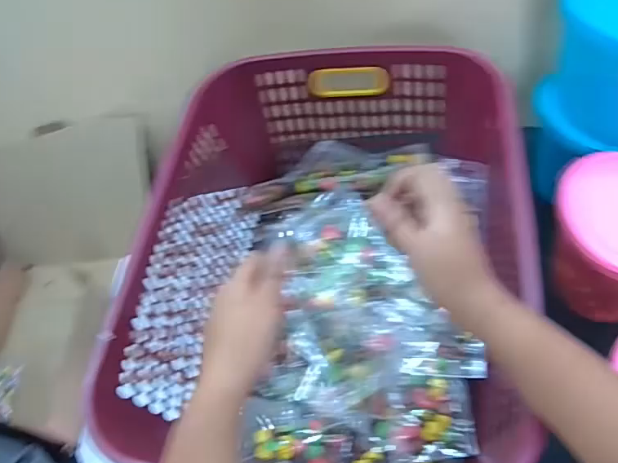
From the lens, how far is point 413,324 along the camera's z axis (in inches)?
23.44

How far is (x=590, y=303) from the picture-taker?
2.176 ft

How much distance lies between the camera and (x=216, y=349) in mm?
369

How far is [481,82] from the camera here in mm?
580

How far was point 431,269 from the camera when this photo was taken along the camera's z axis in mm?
344

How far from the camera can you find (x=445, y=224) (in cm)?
35.5

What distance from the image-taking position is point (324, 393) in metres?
0.58

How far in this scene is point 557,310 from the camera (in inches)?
28.08
